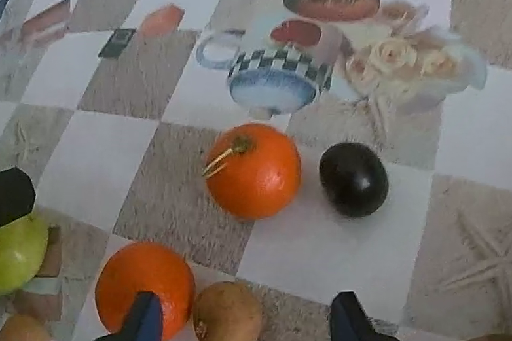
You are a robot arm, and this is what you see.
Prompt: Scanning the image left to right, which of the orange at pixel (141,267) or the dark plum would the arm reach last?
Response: the dark plum

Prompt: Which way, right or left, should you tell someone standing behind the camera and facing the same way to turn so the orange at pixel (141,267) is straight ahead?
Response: left

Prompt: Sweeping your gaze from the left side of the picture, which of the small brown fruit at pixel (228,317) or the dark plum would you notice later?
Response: the dark plum

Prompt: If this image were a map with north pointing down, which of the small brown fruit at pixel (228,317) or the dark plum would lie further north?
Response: the small brown fruit

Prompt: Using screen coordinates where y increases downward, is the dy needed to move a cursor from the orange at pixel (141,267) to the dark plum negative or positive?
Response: negative

